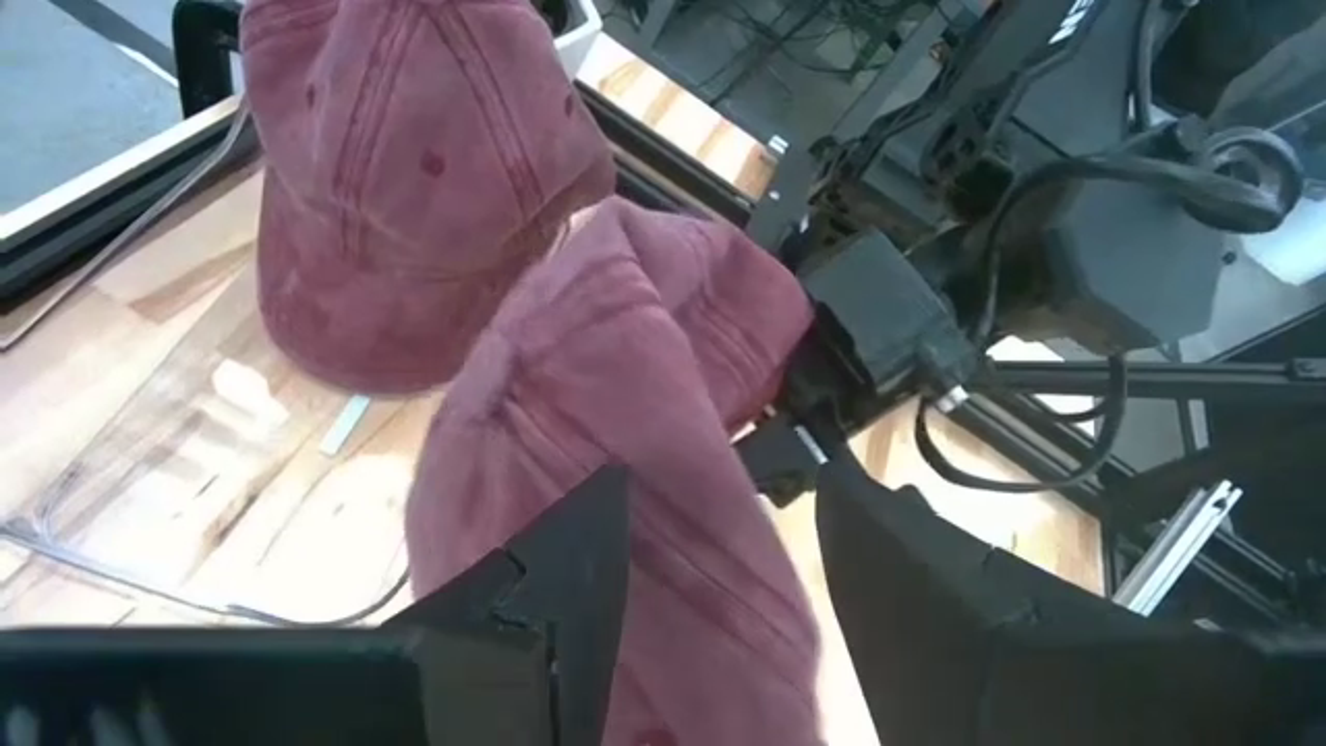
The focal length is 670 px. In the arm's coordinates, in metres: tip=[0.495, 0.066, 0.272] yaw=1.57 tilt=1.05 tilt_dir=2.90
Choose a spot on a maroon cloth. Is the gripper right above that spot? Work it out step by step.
Maroon cloth: pixel (637, 340)
Where the gripper would land: (729, 497)
Gap right in the image ~ -0.019 m
Gap up in the image ~ 0.022 m
Image right, in the arm's axes = (cos(yaw), sin(yaw)) = (cos(1.57), sin(1.57)) = (0.001, 1.000)
Image up, in the arm's axes = (-sin(yaw), cos(yaw)) = (-1.000, 0.001)
Move = gap right * image right + gap up * image up = -0.019 * (0.001, 1.000) + 0.022 * (-1.000, 0.001) = (-0.022, -0.019) m
New position = tip + move = (0.495, 0.066) + (-0.022, -0.019) = (0.473, 0.047) m
Length of the move = sqrt((-0.022)**2 + (-0.019)**2) = 0.029 m
Lined up (within 0.02 m)? 0.029 >= 0.02, so no
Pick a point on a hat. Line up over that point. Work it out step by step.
Hat: pixel (436, 144)
Where the gripper would land: (729, 497)
Gap right in the image ~ -0.075 m
Gap up in the image ~ 0.192 m
Image right, in the arm's axes = (cos(yaw), sin(yaw)) = (cos(1.57), sin(1.57)) = (0.001, 1.000)
Image up, in the arm's axes = (-sin(yaw), cos(yaw)) = (-1.000, 0.001)
Move = gap right * image right + gap up * image up = -0.075 * (0.001, 1.000) + 0.192 * (-1.000, 0.001) = (-0.192, -0.075) m
New position = tip + move = (0.495, 0.066) + (-0.192, -0.075) = (0.303, -0.009) m
Length of the move = sqrt((-0.192)**2 + (-0.075)**2) = 0.206 m
Lined up before moving (within 0.02 m)? 0.206 >= 0.02, so no
